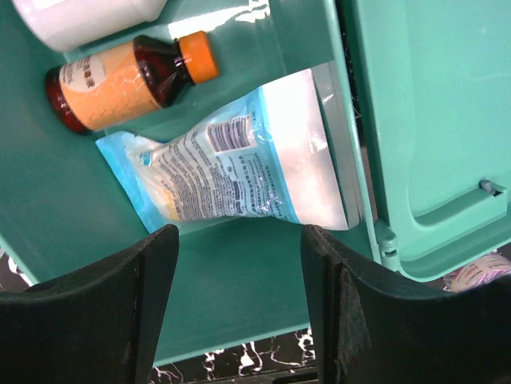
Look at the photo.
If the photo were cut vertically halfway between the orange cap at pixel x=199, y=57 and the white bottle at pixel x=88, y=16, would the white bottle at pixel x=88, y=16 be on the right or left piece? Left.
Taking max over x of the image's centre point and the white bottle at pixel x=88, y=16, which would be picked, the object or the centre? The centre.
